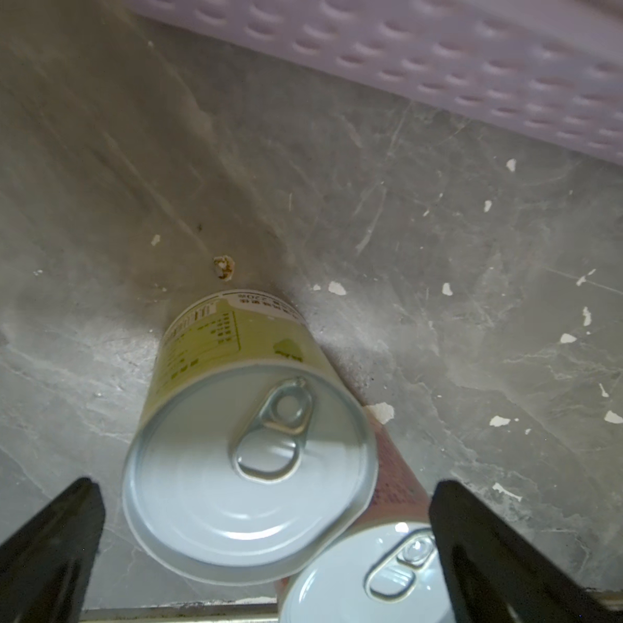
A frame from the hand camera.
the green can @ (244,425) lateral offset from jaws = Left 5mm
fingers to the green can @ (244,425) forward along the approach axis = 11mm
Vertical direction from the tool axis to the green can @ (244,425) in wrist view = Up
